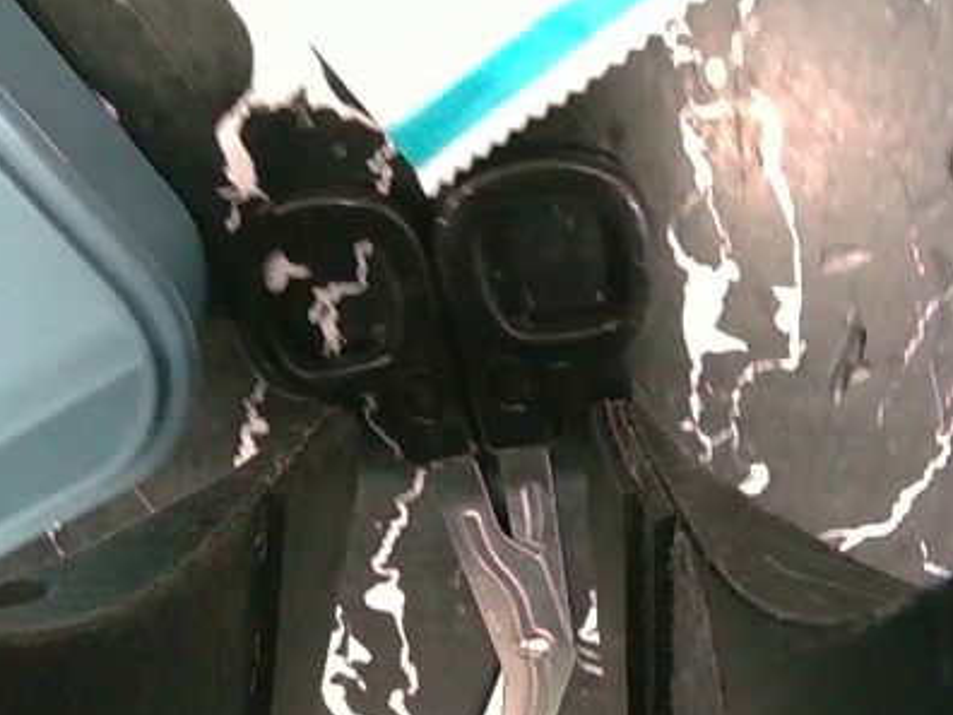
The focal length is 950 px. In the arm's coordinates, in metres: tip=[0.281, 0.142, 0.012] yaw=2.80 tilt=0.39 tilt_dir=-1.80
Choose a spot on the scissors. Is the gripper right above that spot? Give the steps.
Scissors: at (489, 326)
Going straight down, the gripper lands at: (470, 414)
Offset right in the picture ≈ 0.003 m
Offset up in the picture ≈ 0.016 m
Picture right, in the arm's axes = (cos(yaw), sin(yaw)) = (cos(2.80), sin(2.80)) = (-0.942, 0.335)
Picture up, in the arm's axes = (-sin(yaw), cos(yaw)) = (-0.335, -0.942)
Move = offset right × picture right + offset up × picture up = 0.003 × (-0.942, 0.335) + 0.016 × (-0.335, -0.942) = (-0.008, -0.014) m
New position = tip + move = (0.281, 0.142) + (-0.008, -0.014) = (0.273, 0.128) m
Distance to move = √((-0.008)² + (-0.014)²) = 0.016 m
Lined up (within 0.02 m)? 0.016 < 0.02, so yes
